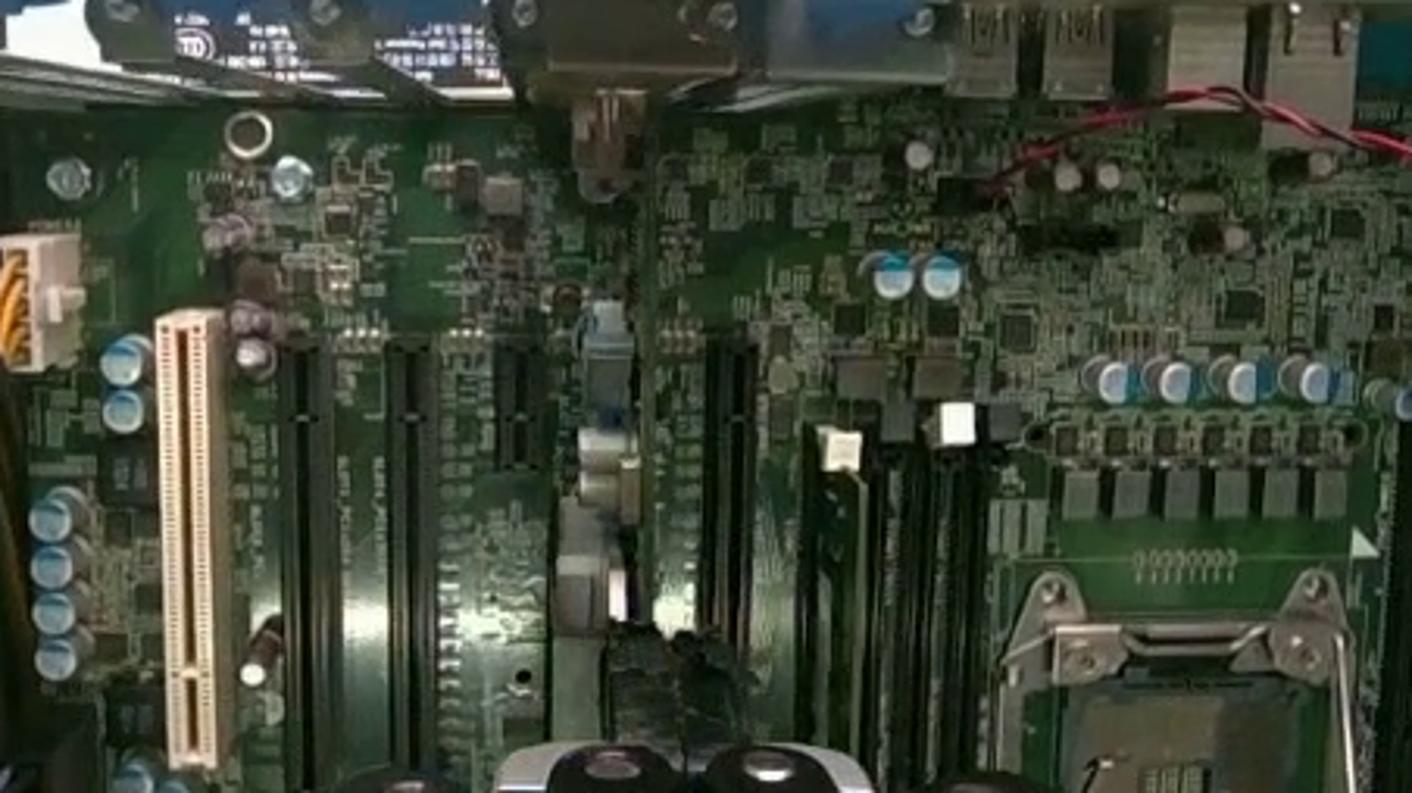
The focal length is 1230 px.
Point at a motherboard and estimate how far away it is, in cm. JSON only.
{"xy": [1001, 457], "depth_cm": 23.3}
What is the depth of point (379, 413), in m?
0.24
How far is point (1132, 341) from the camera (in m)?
0.25
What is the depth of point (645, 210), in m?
0.22
